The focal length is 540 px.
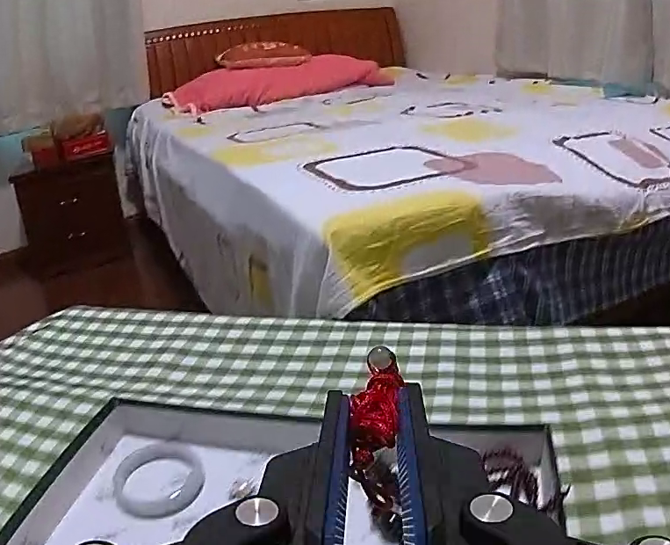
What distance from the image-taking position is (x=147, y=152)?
6.341ft

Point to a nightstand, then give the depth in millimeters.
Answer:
[65,212], 2076 millimeters

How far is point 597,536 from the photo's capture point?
271 millimetres

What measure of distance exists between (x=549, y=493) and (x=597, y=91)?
69.42 inches

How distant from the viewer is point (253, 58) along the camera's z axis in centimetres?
223.5

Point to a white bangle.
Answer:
(157, 480)

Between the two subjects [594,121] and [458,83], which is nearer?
[594,121]

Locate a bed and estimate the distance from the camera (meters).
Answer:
(456, 177), 0.763 meters

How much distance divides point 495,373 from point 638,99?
1.480m

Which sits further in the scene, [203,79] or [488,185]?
[203,79]

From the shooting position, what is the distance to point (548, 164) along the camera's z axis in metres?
0.849

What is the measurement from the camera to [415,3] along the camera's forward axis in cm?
265.7

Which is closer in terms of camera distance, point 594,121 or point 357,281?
point 357,281

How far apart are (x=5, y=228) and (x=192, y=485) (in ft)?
8.183

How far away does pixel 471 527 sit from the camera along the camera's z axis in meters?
0.070

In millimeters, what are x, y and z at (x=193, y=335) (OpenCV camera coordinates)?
(-161, 71, 599)

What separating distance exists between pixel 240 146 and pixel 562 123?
745 millimetres

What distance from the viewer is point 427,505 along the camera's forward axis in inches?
3.07

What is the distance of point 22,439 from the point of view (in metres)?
0.412

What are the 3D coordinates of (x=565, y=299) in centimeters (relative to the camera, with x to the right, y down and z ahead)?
(35.5, 4.2, 78.2)

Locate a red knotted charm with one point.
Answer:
(374, 420)

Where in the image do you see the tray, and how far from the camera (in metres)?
(52,484), 0.325 metres
